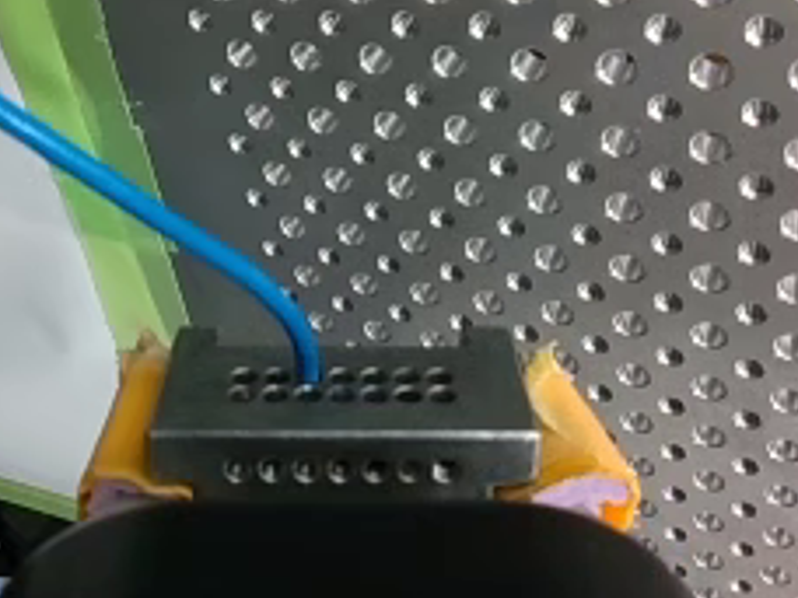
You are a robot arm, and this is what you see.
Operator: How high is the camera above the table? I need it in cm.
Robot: 20.9 cm
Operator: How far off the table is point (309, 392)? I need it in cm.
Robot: 14.4 cm
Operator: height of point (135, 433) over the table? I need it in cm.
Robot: 15.4 cm
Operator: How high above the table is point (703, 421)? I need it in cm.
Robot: 0.0 cm
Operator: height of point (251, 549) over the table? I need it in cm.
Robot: 17.3 cm
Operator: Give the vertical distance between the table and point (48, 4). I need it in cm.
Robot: 0.0 cm
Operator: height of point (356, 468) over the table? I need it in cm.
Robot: 15.0 cm
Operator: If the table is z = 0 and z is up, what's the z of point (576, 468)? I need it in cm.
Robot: 13.9 cm
